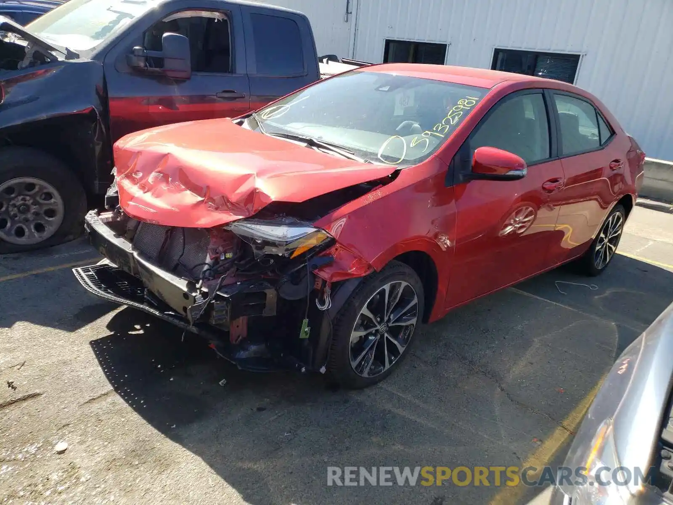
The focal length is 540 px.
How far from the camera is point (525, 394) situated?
3.38 meters

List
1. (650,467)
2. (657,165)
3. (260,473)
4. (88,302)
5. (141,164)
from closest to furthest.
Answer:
(650,467), (260,473), (141,164), (88,302), (657,165)

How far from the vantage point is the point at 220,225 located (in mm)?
2623

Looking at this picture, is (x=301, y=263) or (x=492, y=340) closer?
(x=301, y=263)

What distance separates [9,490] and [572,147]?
13.7 feet

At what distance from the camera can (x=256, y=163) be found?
285cm

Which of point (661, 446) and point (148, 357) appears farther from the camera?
point (148, 357)

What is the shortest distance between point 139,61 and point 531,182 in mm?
3190

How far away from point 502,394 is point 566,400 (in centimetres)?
42

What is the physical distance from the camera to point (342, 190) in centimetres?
283

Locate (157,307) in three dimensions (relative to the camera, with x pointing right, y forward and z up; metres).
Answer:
(-0.96, 2.91, -0.30)

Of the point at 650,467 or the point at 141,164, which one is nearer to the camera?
the point at 650,467

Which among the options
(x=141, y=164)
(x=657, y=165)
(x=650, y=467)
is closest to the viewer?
(x=650, y=467)

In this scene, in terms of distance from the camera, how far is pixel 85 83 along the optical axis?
13.9 feet

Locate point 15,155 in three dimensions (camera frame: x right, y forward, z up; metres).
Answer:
(-2.40, 4.05, 0.73)

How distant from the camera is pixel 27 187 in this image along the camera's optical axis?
4.18 metres

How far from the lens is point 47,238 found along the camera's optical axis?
14.4 feet

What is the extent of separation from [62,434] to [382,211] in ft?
6.20

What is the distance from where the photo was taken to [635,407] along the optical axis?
5.86ft

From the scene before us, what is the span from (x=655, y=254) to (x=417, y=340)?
13.7 feet

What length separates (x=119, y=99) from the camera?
443cm

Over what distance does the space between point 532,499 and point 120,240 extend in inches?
101

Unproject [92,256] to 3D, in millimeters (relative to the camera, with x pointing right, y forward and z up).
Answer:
(-2017, 4473, -37)
